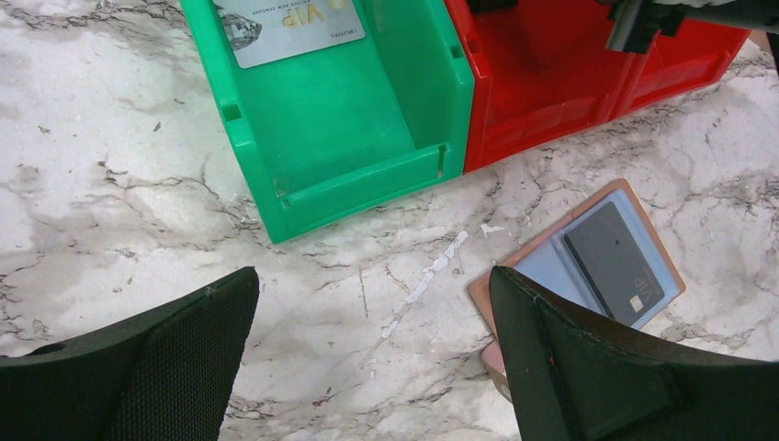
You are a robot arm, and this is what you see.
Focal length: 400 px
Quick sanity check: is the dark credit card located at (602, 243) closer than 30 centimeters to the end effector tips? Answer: Yes
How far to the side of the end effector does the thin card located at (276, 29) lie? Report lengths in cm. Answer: left: 6.5
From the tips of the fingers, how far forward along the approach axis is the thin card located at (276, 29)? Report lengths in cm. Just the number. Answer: 17.6
